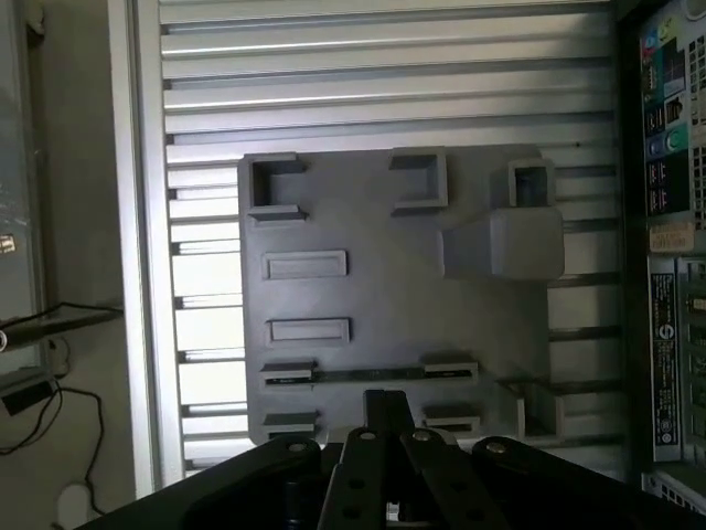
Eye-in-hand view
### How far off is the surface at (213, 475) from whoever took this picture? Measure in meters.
The depth is 0.088 m.

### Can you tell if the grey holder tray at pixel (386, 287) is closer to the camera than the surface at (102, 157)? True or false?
true

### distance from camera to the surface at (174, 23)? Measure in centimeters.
Around 31.8 cm.

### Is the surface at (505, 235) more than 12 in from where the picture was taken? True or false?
false

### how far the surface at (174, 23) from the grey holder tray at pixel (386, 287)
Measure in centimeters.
My estimate is 24.9 cm.

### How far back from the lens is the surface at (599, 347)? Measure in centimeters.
31.7 cm or so.

